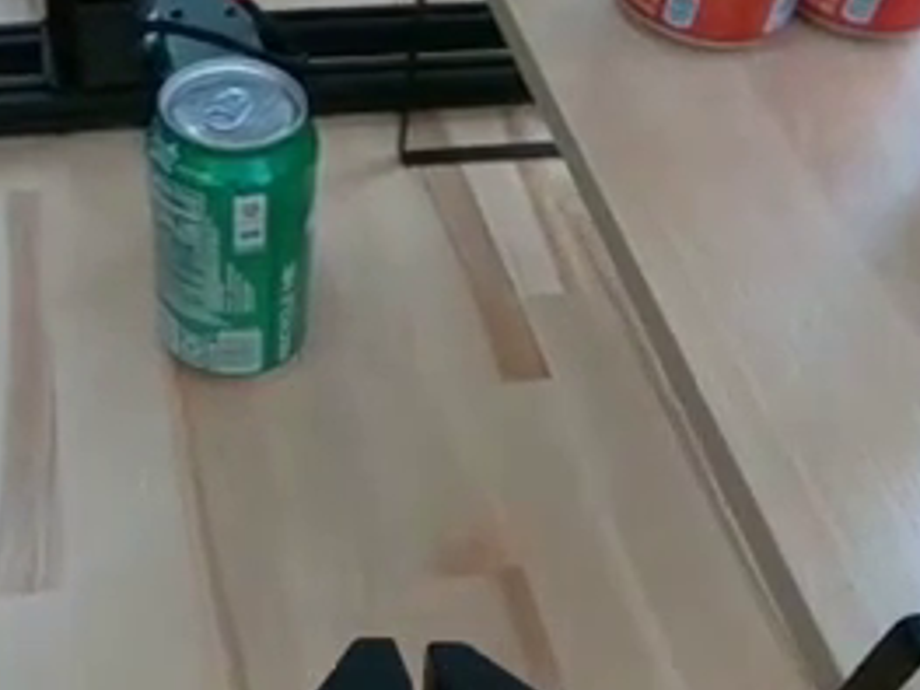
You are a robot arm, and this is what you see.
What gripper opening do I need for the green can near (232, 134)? Looks like 58 mm.
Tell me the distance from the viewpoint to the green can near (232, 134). 408 mm.
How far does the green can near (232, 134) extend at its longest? It comes to about 124 mm.
